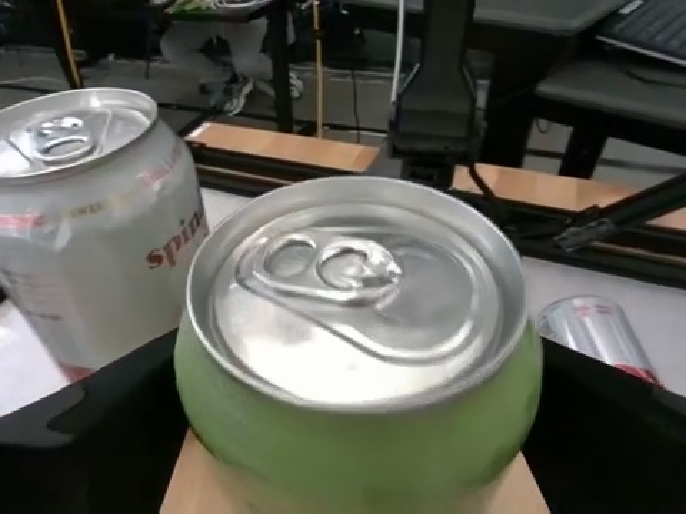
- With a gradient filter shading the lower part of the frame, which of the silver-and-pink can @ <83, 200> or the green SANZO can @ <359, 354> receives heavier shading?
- The green SANZO can.
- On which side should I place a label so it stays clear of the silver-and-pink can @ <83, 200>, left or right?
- Right.
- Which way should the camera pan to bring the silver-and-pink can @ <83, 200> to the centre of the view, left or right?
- Left.
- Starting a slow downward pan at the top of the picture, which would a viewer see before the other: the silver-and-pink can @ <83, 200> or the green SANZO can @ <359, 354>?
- The silver-and-pink can.
